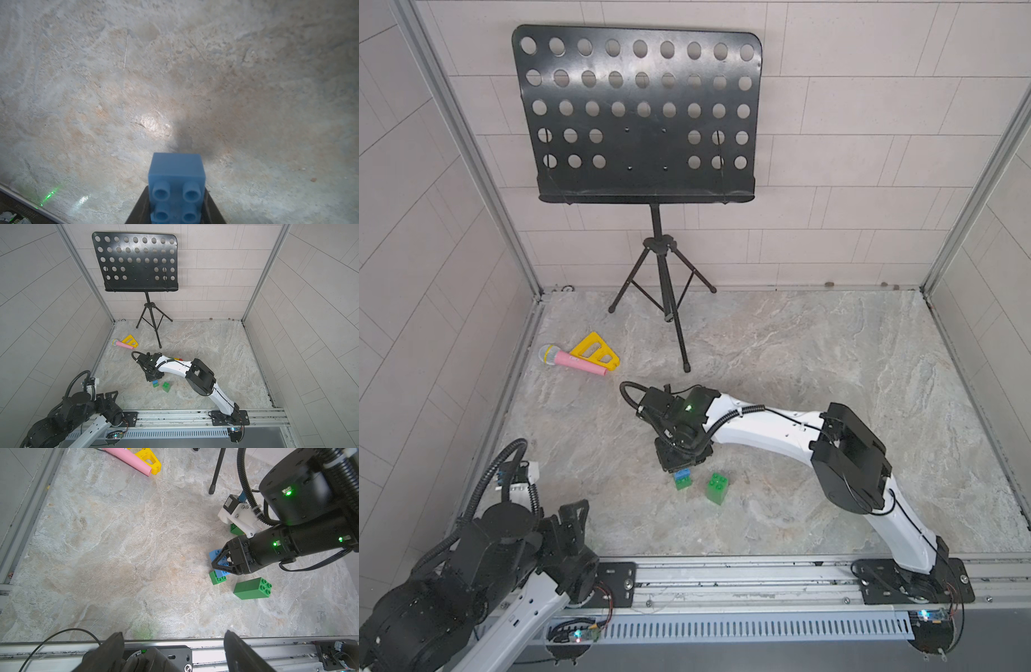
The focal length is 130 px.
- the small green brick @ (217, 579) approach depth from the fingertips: 20.1 centimeters.
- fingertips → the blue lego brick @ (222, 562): 24.1 centimeters.
